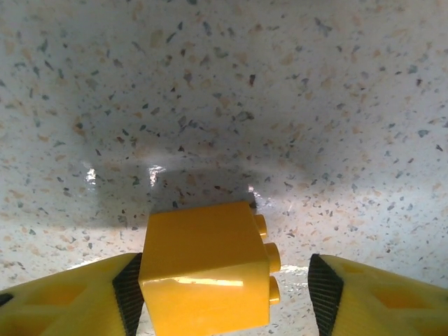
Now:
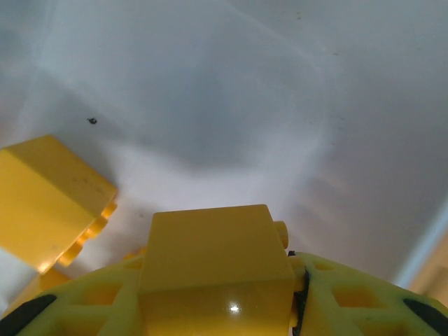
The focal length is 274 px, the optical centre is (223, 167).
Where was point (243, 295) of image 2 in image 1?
moved
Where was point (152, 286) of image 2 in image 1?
on the gripper
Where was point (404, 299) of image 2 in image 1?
on the gripper
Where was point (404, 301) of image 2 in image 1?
on the gripper
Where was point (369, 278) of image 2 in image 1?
on the gripper
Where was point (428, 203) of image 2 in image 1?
out of view
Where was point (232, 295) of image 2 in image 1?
moved
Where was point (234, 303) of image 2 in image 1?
moved
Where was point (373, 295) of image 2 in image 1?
on the gripper
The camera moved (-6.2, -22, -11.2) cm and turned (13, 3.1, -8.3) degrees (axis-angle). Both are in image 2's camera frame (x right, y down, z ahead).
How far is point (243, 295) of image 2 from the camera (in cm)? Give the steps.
Same point in image 1: it moved, so can't triangulate
Depth ~ 6.7 cm
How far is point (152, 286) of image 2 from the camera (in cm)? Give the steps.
Same point in image 1: it moves with the camera, so can't triangulate
Depth ~ 6.5 cm
